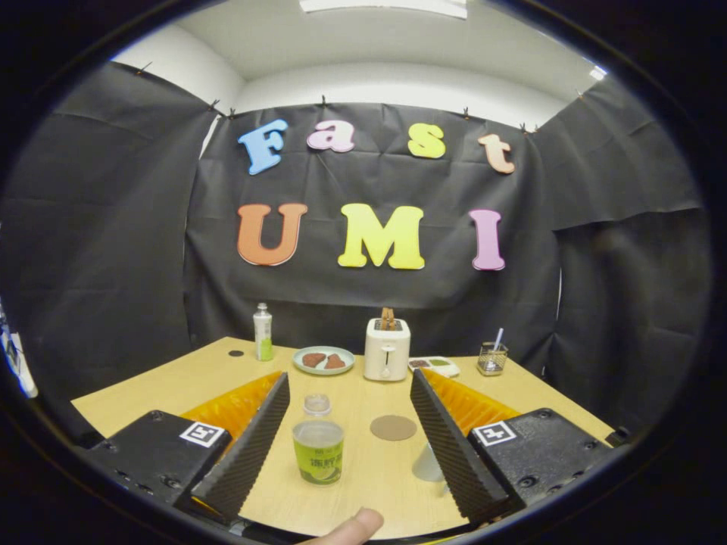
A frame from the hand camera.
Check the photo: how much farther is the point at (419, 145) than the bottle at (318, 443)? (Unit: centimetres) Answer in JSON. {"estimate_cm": 82.8}
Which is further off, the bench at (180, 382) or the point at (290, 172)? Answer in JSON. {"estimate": "point at (290, 172)"}
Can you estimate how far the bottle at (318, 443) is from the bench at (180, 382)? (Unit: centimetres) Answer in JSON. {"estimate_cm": 49.2}
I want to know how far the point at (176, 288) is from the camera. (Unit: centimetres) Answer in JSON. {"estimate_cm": 79.8}
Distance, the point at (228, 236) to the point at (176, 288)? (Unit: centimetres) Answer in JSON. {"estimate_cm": 34.5}
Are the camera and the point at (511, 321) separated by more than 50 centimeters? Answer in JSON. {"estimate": true}
